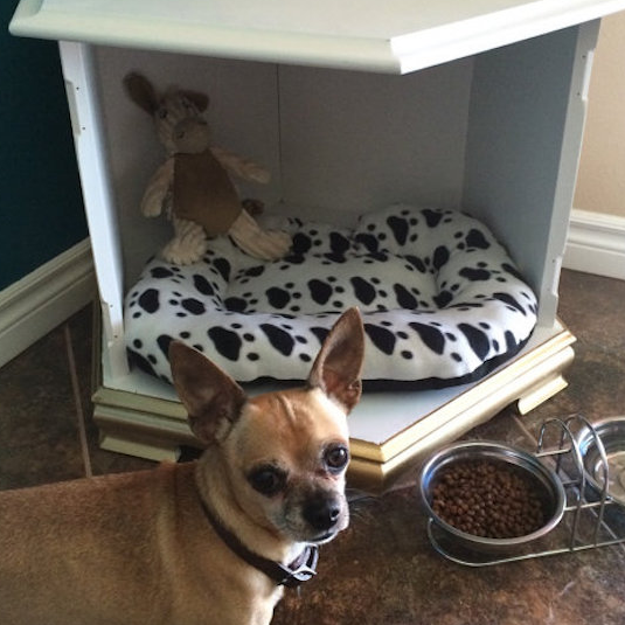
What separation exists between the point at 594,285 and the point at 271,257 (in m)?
0.70

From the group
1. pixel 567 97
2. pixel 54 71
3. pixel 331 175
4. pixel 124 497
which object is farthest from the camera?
pixel 331 175

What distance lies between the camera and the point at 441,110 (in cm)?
162

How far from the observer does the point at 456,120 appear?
1.62 metres

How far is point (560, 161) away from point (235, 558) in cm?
77

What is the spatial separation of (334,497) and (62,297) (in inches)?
38.3

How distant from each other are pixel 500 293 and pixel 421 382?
24cm

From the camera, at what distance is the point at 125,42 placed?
962 millimetres

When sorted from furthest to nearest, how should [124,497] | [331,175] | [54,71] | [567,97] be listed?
[331,175]
[54,71]
[567,97]
[124,497]

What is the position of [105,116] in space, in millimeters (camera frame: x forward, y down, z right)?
(1412, -343, -361)

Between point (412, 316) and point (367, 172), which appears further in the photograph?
point (367, 172)

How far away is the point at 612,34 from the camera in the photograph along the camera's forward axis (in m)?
1.56

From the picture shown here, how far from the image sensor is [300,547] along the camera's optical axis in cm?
91

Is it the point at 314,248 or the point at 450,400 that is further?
the point at 314,248

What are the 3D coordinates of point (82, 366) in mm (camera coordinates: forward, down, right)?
(1507, 99, -426)

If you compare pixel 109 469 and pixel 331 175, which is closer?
pixel 109 469

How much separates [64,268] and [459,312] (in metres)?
0.79

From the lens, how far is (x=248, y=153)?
69.9 inches

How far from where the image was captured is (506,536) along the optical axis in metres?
1.10

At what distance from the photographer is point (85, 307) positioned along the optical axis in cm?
167

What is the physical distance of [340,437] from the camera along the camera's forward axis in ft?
2.78

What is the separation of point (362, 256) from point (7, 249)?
662 millimetres

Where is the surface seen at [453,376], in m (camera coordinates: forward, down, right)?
(1.23, 0.10, 0.21)
